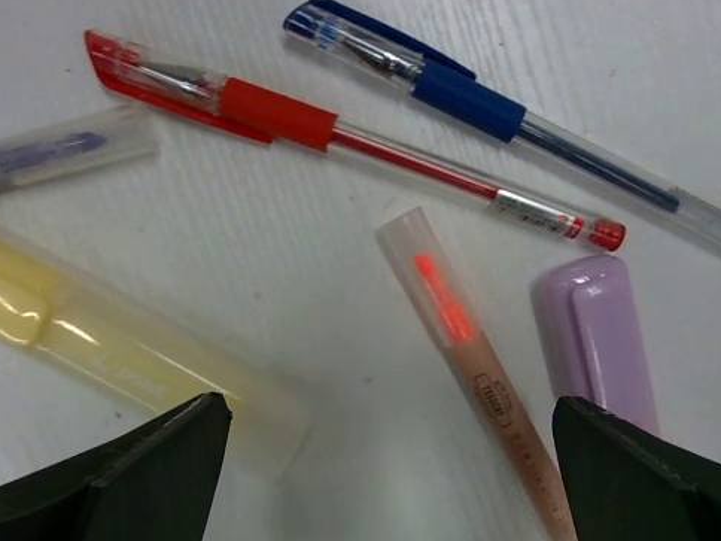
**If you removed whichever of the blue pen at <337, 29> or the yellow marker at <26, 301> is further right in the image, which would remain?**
The yellow marker

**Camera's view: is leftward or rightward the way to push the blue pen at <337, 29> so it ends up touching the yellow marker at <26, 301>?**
Leftward

